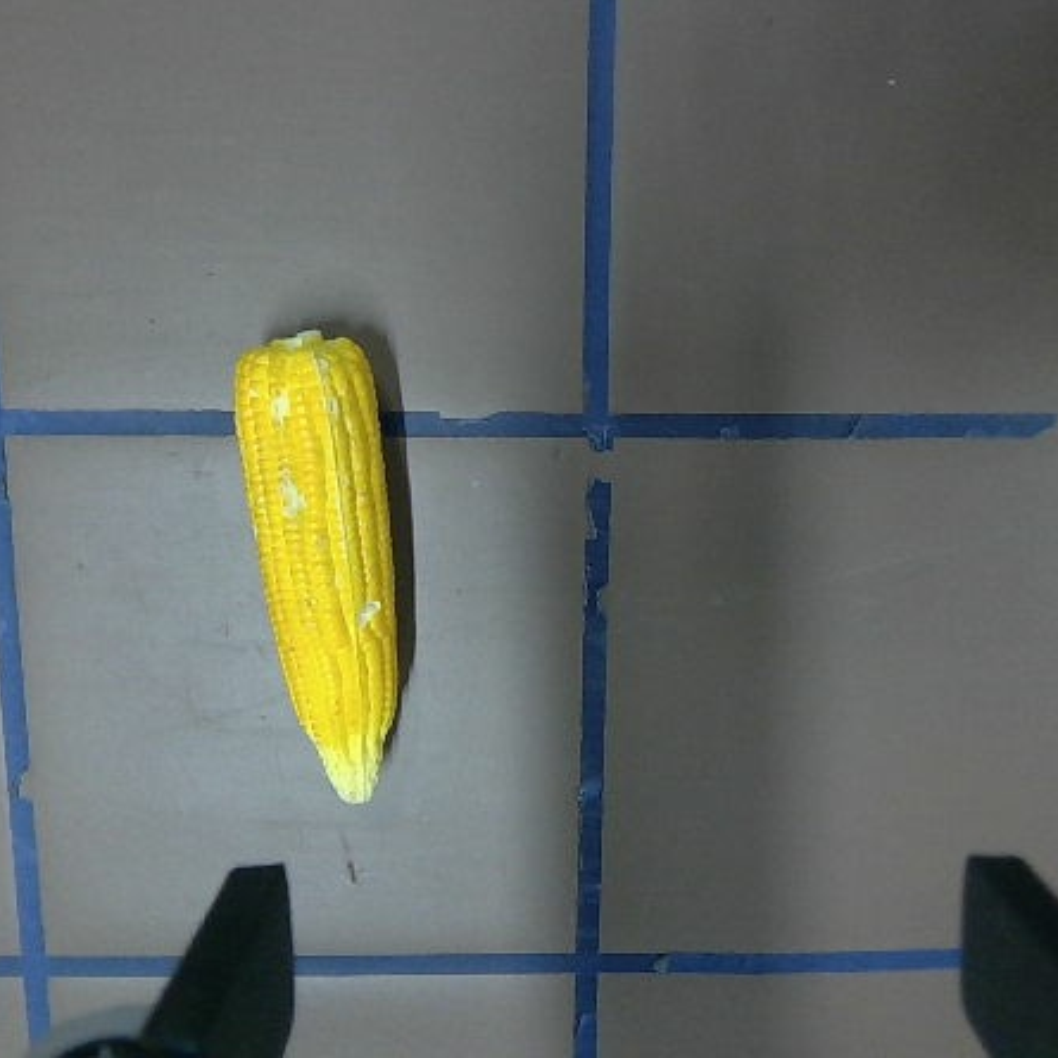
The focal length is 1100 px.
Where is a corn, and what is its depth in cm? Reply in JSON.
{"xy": [305, 402], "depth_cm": 38.3}
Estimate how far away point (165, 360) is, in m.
0.428
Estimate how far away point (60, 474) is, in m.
0.435
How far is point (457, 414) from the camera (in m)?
0.435
